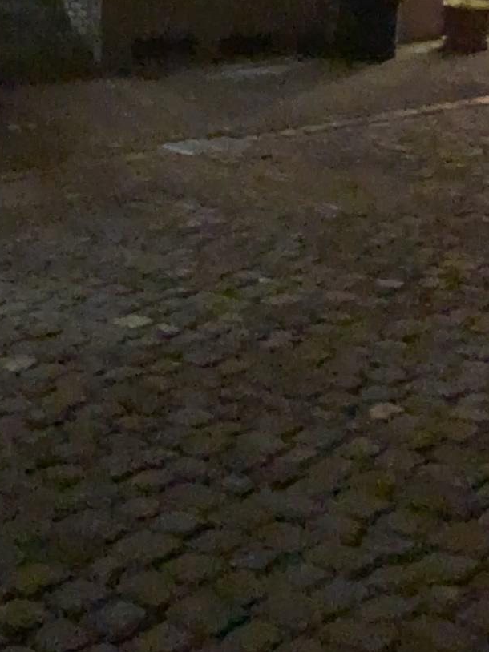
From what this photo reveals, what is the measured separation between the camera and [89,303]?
4710mm

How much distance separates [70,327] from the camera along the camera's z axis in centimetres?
444

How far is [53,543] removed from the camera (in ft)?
9.38

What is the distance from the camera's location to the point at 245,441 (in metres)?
3.40

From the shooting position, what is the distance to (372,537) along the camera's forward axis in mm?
2843

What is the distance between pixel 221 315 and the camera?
14.9 ft
